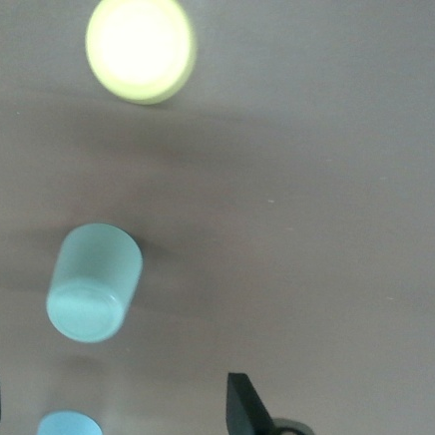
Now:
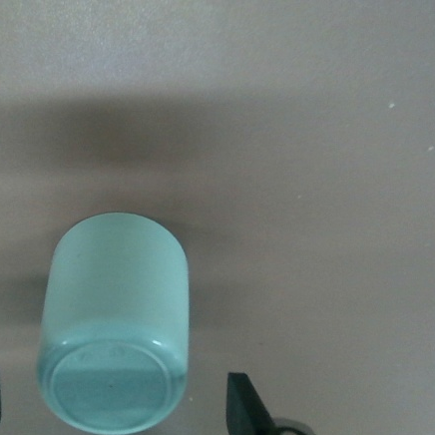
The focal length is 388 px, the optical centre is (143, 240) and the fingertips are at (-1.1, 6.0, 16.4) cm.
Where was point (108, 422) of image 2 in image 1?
[76, 332]
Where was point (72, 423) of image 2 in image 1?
[58, 329]
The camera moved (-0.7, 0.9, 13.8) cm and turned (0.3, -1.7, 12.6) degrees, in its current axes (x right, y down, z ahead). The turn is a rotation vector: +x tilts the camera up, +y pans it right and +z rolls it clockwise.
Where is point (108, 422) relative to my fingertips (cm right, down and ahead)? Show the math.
Same point in image 1: (76, 332)
Lens distortion: small
Without the rotation = (76, 332) rotated by (-0.3, 1.7, -12.6) degrees = (109, 345)
Parallax in y = 345 - 422 = -77 px
Pixels from centre = 345 - 240 = 105 px
Depth = (focal length * move down - pixels from centre * move ahead) / parallax = (388 * 0.9 - 105 * 13.8) / (-77) = (349.2 - 1449) / (-77) = -1099.8 / (-77) = 14.3 cm
Right of the camera = (x - centre x) * depth / focal length = (108 - 143) * 14.3 / 388 = -1.3 cm
Down from the camera = (y - centre y) * depth / focal length = (422 - 240) * 14.3 / 388 = 6.7 cm
From the fingertips = (right, down, depth) - fingertips = (-1.3, 6.7, 14.3) - (-1.1, 6.0, 16.4) = (-0.2, 0.7, -2.1) cm
Would closing now pinch that exact spot? yes
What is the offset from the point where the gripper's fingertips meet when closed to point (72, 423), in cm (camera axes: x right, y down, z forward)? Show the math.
Same point in image 1: (58, 329)
Lens distortion: small
Without the rotation = (58, 329) rotated by (-0.3, 1.7, -12.6) degrees = (91, 346)
Parallax in y = 346 - 423 = -77 px
Pixels from centre = 346 - 240 = 106 px
Depth = (focal length * move down - pixels from centre * move ahead) / parallax = (388 * 0.9 - 106 * 13.8) / (-77) = (349.2 - 1462.8) / (-77) = -1113.6 / (-77) = 14.5 cm
Right of the camera = (x - centre x) * depth / focal length = (72 - 143) * 14.5 / 388 = -2.7 cm
Down from the camera = (y - centre y) * depth / focal length = (423 - 240) * 14.5 / 388 = 6.8 cm
From the fingertips = (right, down, depth) - fingertips = (-2.7, 6.8, 14.5) - (-1.1, 6.0, 16.4) = (-1.6, 0.8, -1.9) cm
Would closing now pinch that exact spot? yes
